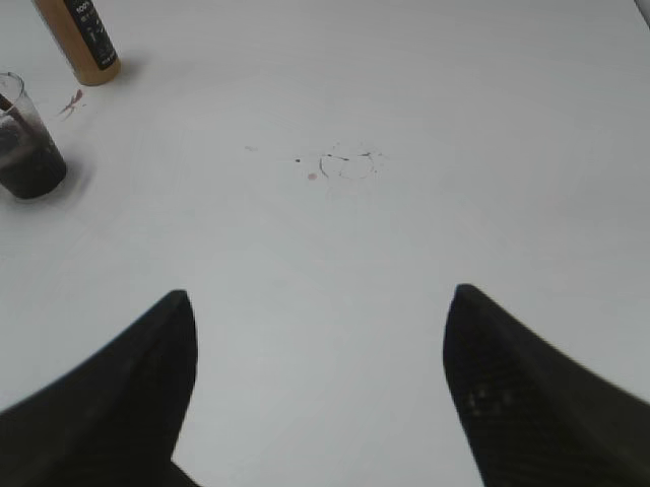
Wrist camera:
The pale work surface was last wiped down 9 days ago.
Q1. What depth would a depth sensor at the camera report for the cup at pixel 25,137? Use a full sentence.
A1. The cup at pixel 25,137 lies at roughly 0.410 meters from the camera.

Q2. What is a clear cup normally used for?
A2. Holding drinks

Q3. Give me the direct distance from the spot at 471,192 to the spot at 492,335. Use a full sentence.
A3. The Euclidean distance from the spot at 471,192 to the spot at 492,335 measures 0.334 meters.

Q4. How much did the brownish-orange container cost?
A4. Can't tell from the photo

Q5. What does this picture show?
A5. A mostly bare, whitish surface with some dark marks on it, a clear cup of dark contents and part of a brownish-orange container at the upper left, and two dark gripper fingers in the foreground.

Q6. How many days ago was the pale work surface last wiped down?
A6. 9 days ago

